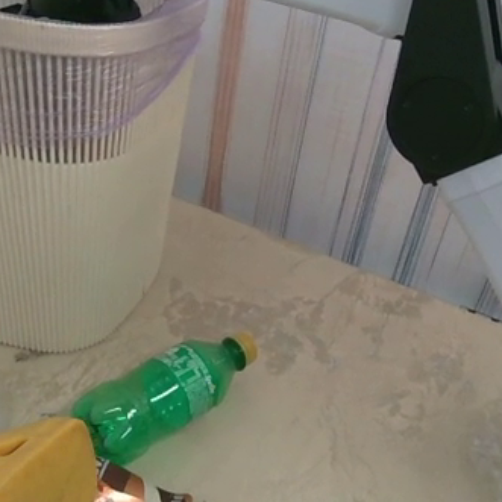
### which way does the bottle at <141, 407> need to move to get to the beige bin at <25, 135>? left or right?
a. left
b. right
a. left

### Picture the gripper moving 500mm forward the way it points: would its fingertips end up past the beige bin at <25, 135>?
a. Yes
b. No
a. Yes

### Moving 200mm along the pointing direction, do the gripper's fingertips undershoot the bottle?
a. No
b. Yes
b. Yes

